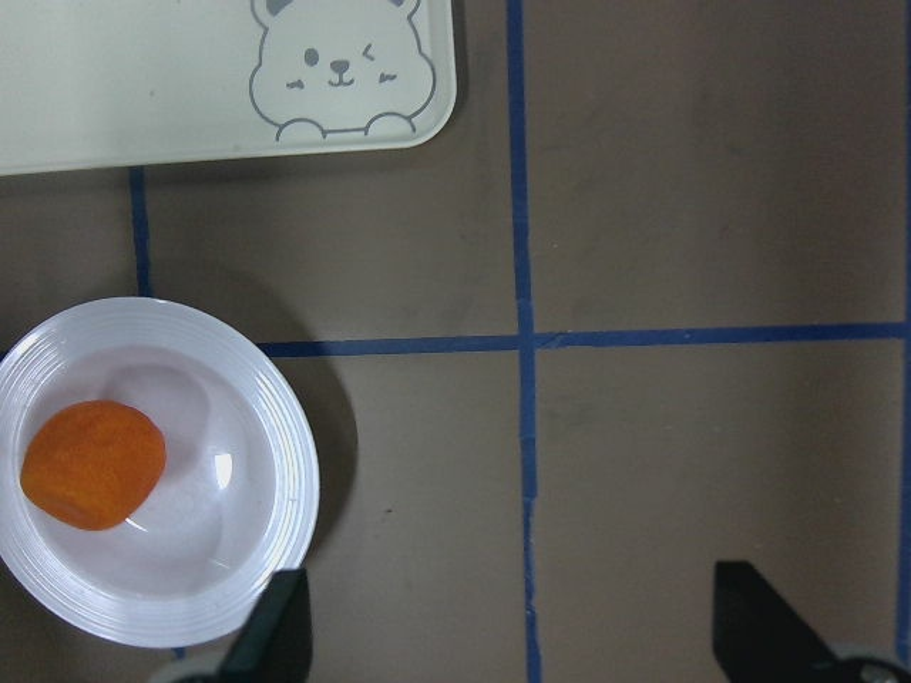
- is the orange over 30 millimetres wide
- Yes.
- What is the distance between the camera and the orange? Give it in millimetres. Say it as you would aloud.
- Three hundred seventy-eight millimetres.
